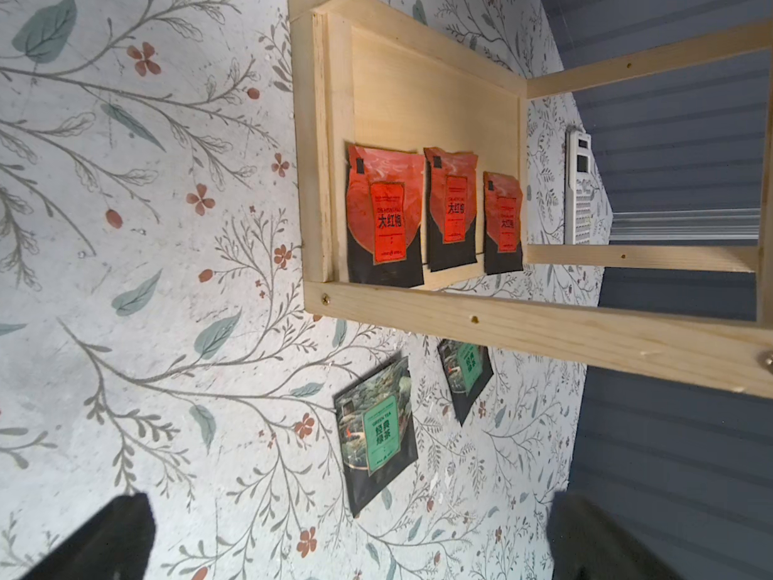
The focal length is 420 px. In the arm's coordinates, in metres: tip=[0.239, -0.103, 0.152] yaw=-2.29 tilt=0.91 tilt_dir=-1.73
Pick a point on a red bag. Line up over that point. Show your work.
Red bag: at (452, 167)
Spot straight below the gripper: (117, 388)
Gap right in the picture ≈ 0.236 m
Gap up in the picture ≈ 0.123 m
Picture right, in the arm's axes = (cos(yaw), sin(yaw)) = (cos(-2.29), sin(-2.29)) = (-0.659, -0.752)
Picture up, in the arm's axes = (-sin(yaw), cos(yaw)) = (0.752, -0.659)
Move = gap right * picture right + gap up * picture up = 0.236 * (-0.659, -0.752) + 0.123 * (0.752, -0.659) = (-0.063, -0.259) m
Target = tip + move = (0.239, -0.103) + (-0.063, -0.259) = (0.176, -0.362) m
Distance to move = sqrt((-0.063)^2 + (-0.259)^2) = 0.267 m
Lined up to begin with (within 0.02 m)? 0.267 >= 0.02, so no
